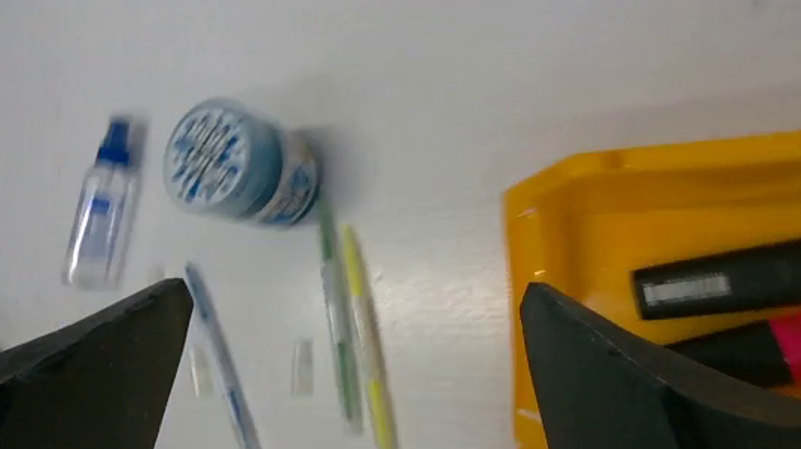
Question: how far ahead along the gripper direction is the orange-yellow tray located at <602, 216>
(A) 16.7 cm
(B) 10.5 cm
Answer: (B) 10.5 cm

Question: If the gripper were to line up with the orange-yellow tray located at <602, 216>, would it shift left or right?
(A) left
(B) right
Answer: (B) right

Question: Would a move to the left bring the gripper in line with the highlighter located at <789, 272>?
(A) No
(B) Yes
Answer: (A) No

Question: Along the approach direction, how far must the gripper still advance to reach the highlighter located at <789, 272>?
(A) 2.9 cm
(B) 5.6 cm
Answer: (B) 5.6 cm

